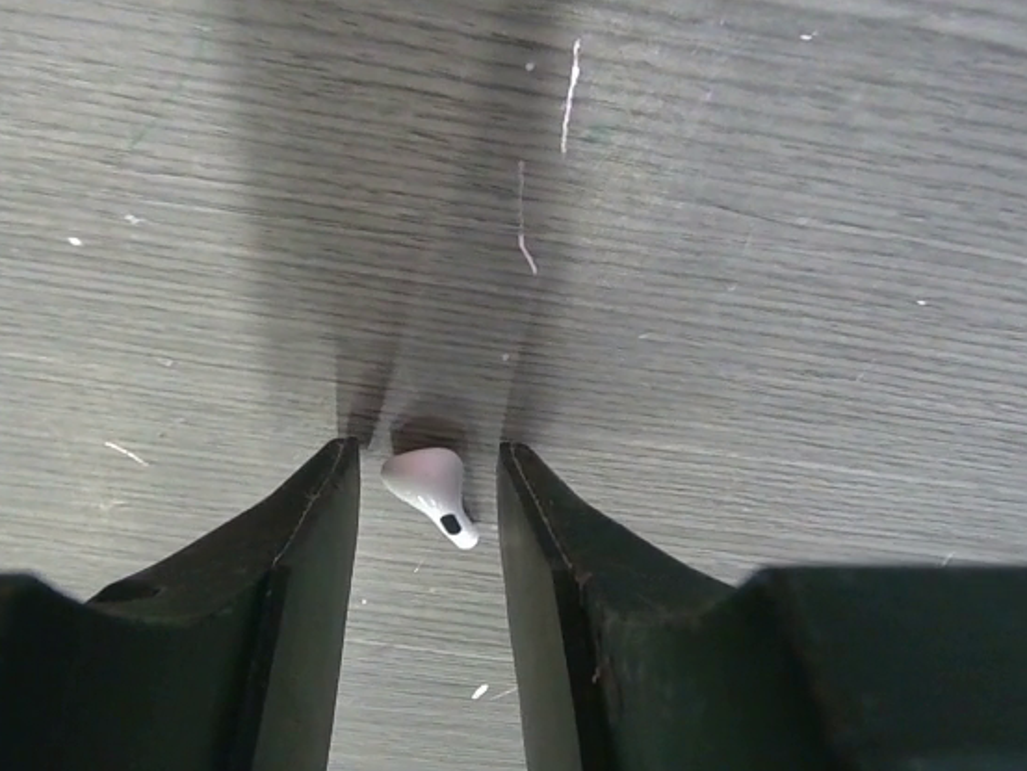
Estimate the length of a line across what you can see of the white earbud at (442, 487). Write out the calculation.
Actual span ≈ 1.2 cm
Edges: (423, 511), (461, 465)
Span in pixels = √((461 - 423)² + (511 - 465)²) = 60 px
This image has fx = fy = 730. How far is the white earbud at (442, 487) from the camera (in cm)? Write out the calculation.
Distance = focal length · actual span / span in pixels = 730 · 1.2 / 60 = 14.6 cm
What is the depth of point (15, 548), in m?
0.176
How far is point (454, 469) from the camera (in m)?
0.150
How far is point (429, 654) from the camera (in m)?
0.202
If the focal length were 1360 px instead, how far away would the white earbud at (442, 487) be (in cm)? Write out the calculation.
Distance = focal length · actual span / span in pixels = 1360 · 1.2 / 60 = 27.2 cm
